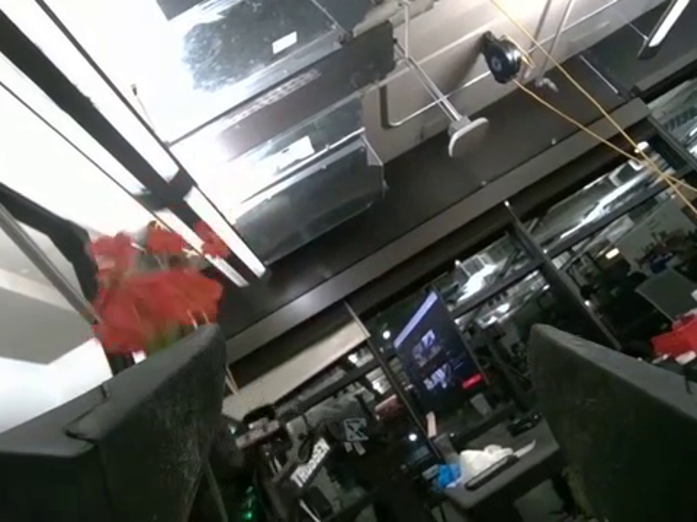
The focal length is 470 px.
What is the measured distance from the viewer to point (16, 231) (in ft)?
2.534

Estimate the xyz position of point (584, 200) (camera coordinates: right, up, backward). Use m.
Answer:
(1.884, 0.481, -3.767)

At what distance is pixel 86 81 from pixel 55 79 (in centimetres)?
9.5

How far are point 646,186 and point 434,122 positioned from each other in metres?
1.741

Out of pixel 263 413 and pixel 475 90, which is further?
pixel 475 90

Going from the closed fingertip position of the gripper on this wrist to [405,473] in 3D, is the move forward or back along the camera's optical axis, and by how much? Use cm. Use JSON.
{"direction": "forward", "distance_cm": 62.9}

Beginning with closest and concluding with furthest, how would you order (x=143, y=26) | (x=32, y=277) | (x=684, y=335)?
(x=143, y=26) → (x=684, y=335) → (x=32, y=277)

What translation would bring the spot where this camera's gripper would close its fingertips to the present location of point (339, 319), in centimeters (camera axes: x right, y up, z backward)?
(-8.2, -43.4, -351.0)

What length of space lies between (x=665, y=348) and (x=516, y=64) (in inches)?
80.43

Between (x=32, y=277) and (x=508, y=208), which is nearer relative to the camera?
(x=32, y=277)

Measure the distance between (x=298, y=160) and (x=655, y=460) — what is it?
2.933 meters

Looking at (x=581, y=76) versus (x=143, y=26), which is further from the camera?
(x=581, y=76)

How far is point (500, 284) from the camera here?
140.36 inches

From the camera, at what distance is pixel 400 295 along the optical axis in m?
3.614

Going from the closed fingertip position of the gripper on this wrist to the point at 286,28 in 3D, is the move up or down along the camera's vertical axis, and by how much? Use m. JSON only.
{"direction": "up", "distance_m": 0.961}

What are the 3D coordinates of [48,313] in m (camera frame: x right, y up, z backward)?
(-2.106, -0.372, -3.237)

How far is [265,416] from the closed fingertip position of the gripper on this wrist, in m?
0.426

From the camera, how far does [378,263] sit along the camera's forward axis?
3556 millimetres

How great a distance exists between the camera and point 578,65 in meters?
3.824

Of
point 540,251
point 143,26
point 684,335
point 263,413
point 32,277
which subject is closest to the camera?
point 263,413

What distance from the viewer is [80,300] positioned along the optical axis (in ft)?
2.855

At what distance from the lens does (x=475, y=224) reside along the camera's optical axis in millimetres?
3573

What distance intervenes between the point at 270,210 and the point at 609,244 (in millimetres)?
2606

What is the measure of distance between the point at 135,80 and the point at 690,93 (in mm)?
4490

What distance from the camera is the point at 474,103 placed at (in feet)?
12.367

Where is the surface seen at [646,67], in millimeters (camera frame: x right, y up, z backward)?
(2380, 1547, -3749)

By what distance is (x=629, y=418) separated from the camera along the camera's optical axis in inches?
2.96
